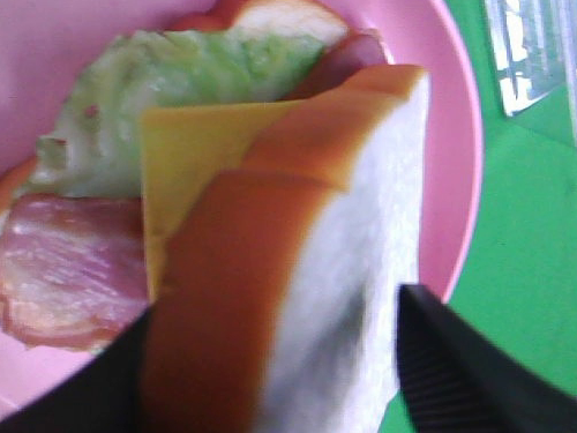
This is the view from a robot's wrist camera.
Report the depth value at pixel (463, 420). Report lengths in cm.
approx. 8.5 centimeters
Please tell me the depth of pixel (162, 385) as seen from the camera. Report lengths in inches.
approx. 3.2 inches
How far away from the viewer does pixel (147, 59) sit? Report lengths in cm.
approx. 14.9 centimeters
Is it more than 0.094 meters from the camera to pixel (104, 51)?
yes
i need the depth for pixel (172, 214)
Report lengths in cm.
approx. 14.6 centimeters
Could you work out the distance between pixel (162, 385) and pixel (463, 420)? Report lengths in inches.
approx. 1.7 inches
